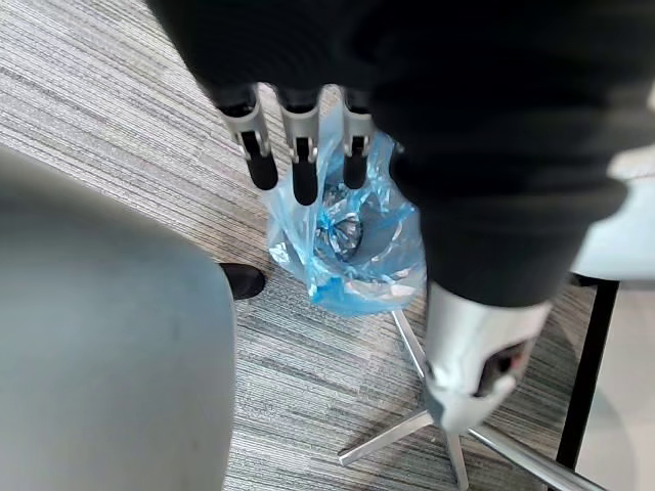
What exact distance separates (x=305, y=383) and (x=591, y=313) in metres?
0.82

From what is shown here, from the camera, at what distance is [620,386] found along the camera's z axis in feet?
2.38

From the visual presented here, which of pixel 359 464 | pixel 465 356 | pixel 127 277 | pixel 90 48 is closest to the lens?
pixel 465 356

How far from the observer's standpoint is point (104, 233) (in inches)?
4.18

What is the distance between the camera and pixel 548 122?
1.50 inches

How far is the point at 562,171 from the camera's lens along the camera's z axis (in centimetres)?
4.0

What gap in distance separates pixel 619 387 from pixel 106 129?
1.19 metres

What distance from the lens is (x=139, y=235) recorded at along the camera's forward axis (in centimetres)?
11.9

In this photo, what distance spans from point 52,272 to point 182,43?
77 mm

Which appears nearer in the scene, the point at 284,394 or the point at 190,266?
the point at 190,266

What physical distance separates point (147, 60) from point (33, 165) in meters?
0.57

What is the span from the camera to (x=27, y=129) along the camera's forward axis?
463mm

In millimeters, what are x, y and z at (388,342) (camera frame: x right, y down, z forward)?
(111, 190, 667)

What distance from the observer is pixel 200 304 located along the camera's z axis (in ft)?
0.45

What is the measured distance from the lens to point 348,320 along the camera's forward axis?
63.8 cm

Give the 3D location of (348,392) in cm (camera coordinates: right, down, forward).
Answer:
(2.3, 28.2, 63.0)

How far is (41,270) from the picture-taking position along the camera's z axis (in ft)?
0.29

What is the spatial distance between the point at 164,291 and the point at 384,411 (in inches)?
25.43

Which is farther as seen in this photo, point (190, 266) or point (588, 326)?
point (588, 326)

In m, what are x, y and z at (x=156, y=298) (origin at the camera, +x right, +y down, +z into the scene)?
(-0.068, 0.016, 0.116)

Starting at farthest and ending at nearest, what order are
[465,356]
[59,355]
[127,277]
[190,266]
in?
[190,266], [127,277], [59,355], [465,356]

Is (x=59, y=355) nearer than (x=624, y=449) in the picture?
Yes

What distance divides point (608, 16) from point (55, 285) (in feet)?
0.42
